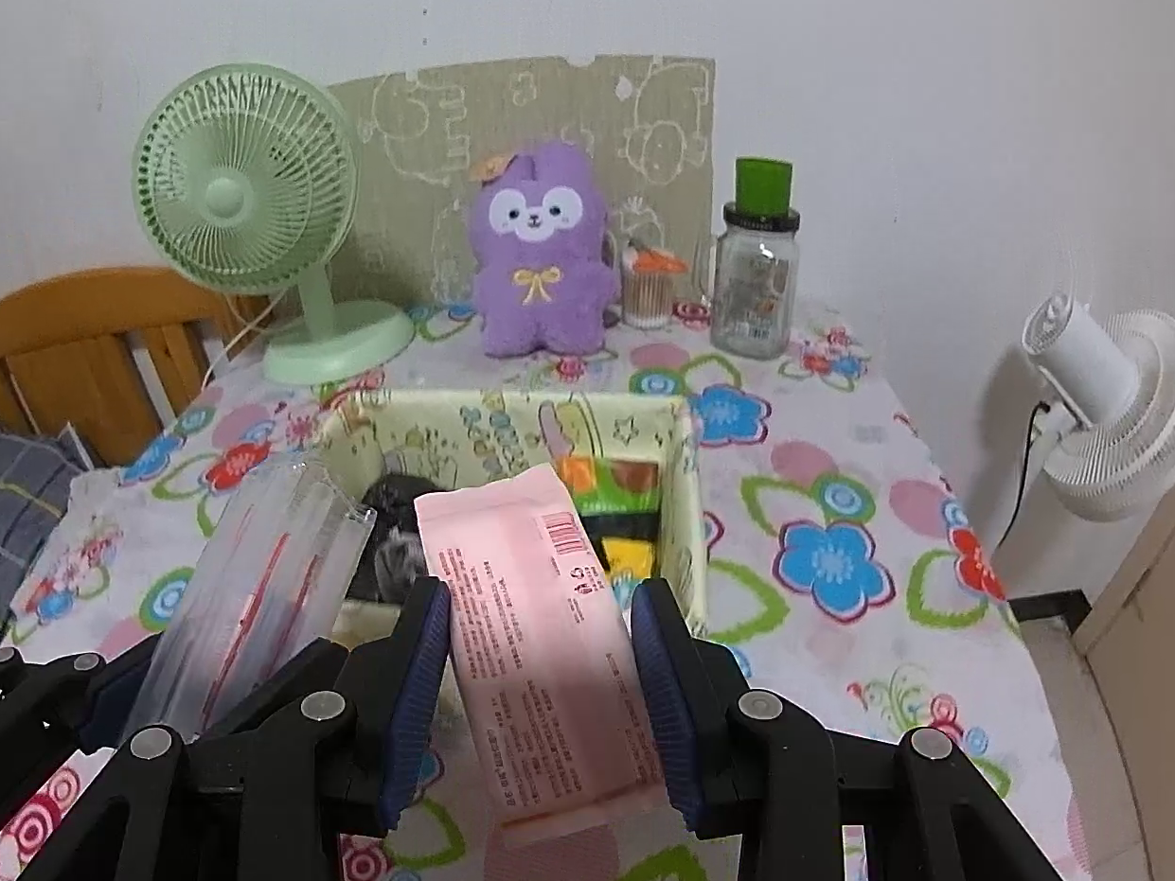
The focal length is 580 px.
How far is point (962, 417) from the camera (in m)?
0.688
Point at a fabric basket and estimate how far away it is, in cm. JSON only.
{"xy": [692, 519], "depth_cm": 23.0}
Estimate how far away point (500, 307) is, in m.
0.537
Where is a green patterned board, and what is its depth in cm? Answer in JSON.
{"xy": [451, 122], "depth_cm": 55.9}
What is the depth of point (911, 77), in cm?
44.9
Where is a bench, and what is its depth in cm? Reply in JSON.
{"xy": [829, 652], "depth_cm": 27.4}
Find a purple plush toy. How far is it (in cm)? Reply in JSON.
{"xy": [541, 255], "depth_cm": 52.2}
